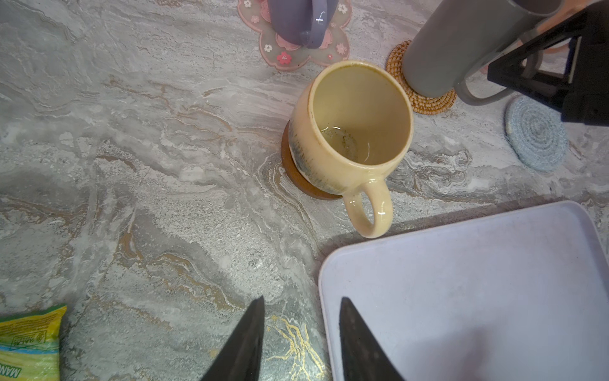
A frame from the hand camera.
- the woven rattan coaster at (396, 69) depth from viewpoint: 29.2 cm
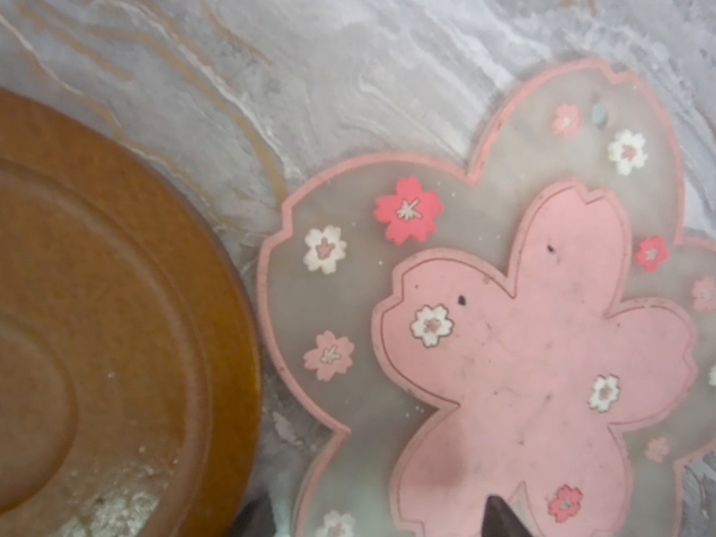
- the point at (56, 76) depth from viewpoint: 8.3 cm
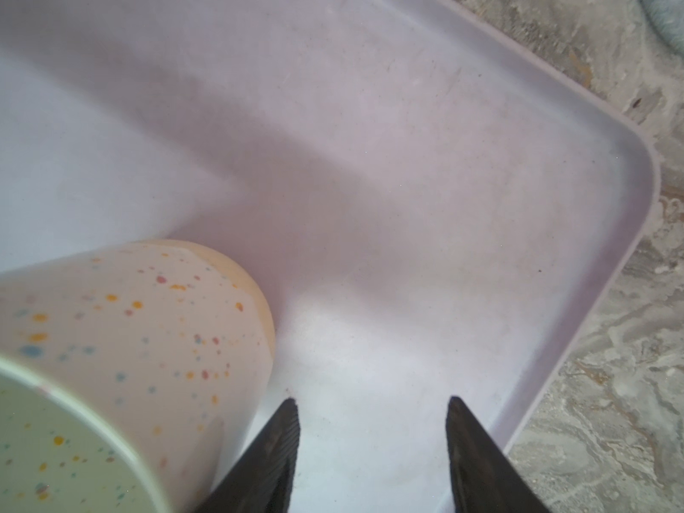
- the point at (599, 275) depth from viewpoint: 13.5 cm
